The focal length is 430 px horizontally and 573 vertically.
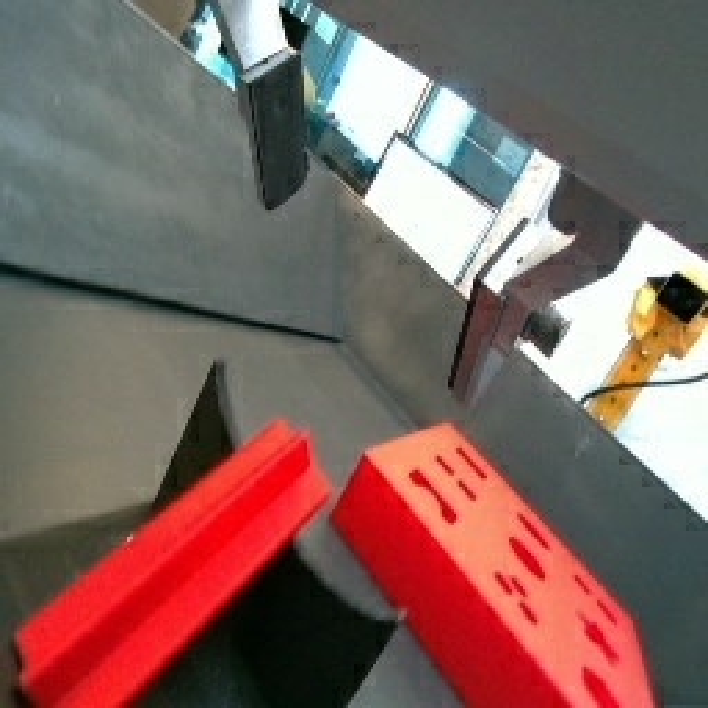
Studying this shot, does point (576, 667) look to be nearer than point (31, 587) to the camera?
No

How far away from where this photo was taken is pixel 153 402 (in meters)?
0.287

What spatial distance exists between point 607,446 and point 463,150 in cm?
492.9

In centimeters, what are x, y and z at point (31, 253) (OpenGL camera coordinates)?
(-21.4, 5.2, -29.1)

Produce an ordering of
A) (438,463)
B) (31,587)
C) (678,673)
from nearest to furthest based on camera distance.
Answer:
(31,587)
(438,463)
(678,673)

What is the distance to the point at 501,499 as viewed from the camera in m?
0.427

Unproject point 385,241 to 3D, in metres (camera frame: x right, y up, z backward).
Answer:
(0.060, 0.128, -0.657)

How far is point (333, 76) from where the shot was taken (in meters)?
5.514

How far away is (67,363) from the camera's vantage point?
262 millimetres

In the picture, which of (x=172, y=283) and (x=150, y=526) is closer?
(x=150, y=526)

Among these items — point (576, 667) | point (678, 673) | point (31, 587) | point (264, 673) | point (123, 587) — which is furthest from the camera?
point (678, 673)

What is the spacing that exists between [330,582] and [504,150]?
5.254 metres

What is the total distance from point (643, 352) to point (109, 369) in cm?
58.9

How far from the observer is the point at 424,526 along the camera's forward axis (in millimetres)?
286

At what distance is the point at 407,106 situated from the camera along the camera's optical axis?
513.7 centimetres

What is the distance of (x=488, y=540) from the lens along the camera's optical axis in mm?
332

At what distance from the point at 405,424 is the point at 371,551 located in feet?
0.924

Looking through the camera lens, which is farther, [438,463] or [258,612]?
[438,463]

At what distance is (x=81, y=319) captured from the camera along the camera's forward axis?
0.983 ft

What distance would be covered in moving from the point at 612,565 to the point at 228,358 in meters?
0.455

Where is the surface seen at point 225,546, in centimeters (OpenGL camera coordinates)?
(-4.3, -5.1, -15.2)

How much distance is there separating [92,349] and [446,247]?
7.481ft

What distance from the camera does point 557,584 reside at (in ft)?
1.176
